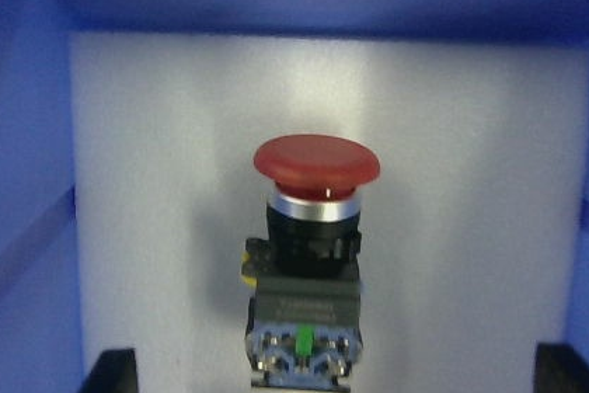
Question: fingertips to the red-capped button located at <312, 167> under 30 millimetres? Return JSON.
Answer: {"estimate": false}

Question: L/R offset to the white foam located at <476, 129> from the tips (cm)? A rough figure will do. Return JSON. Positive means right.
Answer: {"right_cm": 5}

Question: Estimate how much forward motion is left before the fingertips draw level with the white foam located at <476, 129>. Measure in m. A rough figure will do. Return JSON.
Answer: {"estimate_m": 0.07}

